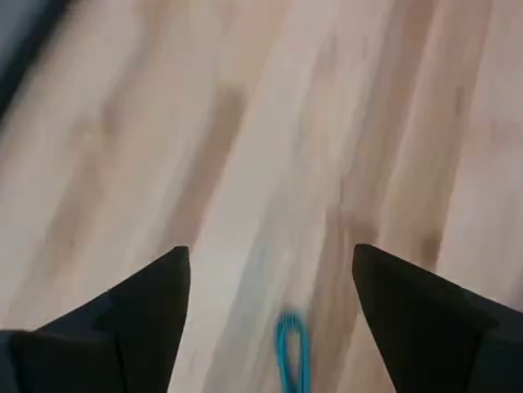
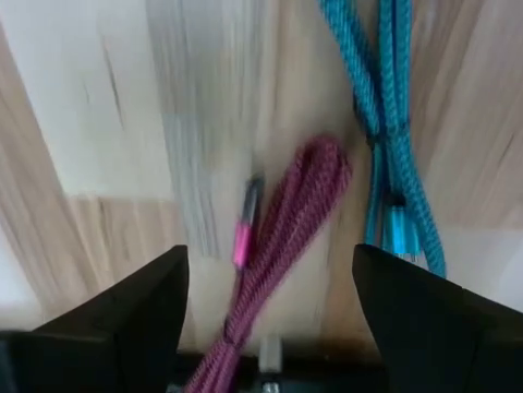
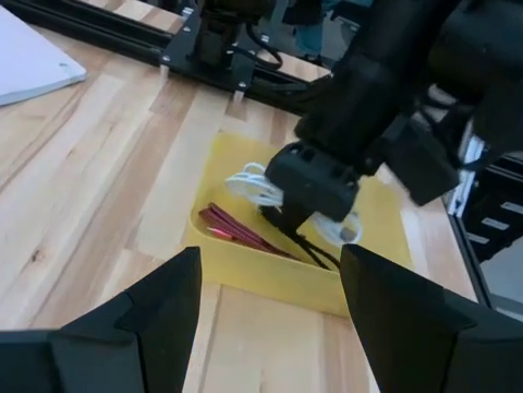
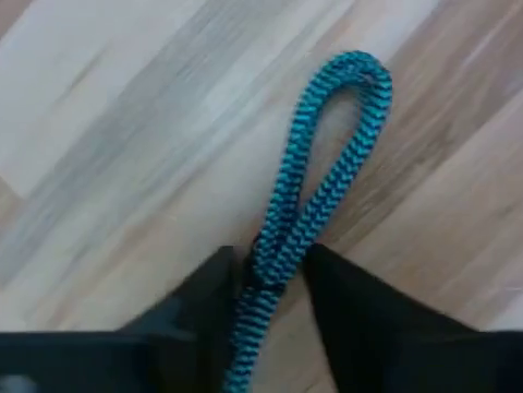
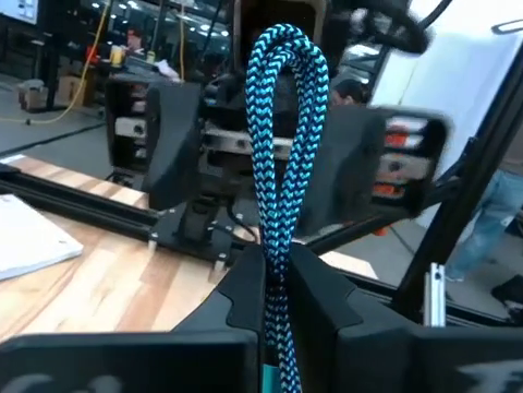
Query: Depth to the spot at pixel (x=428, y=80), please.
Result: 405.5 cm
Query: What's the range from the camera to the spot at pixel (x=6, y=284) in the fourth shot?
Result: 11.3 cm
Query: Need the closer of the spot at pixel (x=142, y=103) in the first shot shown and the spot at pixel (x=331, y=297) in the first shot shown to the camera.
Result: The spot at pixel (x=331, y=297) in the first shot shown
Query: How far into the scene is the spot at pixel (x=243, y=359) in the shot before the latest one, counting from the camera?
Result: 9.8 cm
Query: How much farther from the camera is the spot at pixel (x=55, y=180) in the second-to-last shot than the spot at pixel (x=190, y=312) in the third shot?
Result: 2.3 cm
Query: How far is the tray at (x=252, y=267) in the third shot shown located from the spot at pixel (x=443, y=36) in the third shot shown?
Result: 19.1 cm
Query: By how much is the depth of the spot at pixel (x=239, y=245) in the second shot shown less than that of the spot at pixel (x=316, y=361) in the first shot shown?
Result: 11.8 cm
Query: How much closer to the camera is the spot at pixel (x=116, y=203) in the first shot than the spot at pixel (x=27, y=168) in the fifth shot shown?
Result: 34.3 cm
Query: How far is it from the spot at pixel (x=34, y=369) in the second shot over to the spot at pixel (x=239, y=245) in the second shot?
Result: 9.6 cm
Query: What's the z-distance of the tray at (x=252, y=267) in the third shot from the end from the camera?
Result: 27.2 cm
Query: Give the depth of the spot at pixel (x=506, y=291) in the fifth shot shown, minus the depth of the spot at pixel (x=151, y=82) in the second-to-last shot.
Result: 302.6 cm
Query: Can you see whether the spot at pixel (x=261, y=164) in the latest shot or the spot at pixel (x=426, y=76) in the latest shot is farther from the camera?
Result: The spot at pixel (x=426, y=76) in the latest shot
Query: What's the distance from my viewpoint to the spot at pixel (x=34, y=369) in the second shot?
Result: 3.6 cm
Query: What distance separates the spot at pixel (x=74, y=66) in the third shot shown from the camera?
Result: 41.5 cm
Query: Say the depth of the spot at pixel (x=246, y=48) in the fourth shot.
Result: 10.6 cm
